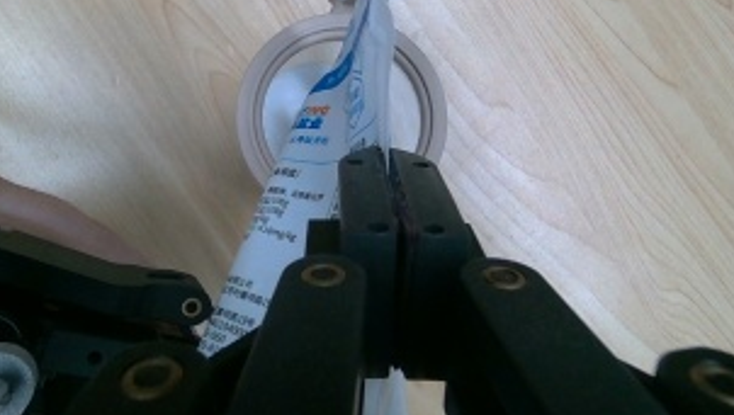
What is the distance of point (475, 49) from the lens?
0.30m

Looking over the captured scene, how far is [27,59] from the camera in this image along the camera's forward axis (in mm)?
255

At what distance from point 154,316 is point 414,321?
7.4 centimetres

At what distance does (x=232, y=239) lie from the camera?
27.9 cm

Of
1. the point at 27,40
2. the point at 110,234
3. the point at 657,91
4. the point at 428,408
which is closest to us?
the point at 110,234

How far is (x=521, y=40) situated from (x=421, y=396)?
0.21 m

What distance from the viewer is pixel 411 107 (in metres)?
0.20

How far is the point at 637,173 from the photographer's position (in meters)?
0.32

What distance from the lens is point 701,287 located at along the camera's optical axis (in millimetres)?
331

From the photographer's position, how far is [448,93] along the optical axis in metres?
0.30

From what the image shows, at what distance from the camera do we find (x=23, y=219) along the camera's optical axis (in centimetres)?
16.4

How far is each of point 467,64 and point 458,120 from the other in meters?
0.03

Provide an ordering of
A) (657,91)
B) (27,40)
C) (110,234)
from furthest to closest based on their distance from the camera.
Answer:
(657,91) > (27,40) > (110,234)

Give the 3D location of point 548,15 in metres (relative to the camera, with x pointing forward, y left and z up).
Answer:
(0.306, -0.105, 0.112)

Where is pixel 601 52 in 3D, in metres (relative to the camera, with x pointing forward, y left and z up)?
(0.313, -0.138, 0.092)

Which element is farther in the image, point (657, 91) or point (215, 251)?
point (657, 91)

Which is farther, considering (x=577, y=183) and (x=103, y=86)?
(x=577, y=183)

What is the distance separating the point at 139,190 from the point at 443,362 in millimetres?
226

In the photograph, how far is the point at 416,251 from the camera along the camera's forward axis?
3.23 inches

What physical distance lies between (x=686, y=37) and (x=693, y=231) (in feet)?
0.39

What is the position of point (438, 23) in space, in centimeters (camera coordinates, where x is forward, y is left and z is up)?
(29.4, -4.0, 10.4)

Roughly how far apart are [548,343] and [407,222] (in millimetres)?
31

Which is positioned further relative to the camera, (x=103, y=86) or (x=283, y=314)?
(x=103, y=86)
